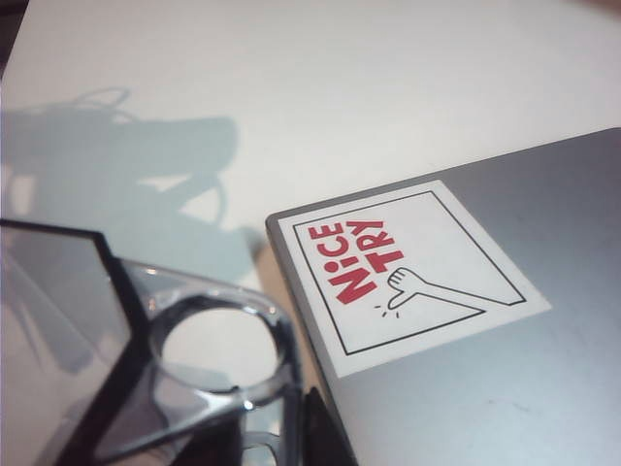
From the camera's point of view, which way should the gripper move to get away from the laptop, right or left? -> left
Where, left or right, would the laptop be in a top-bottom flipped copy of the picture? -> right
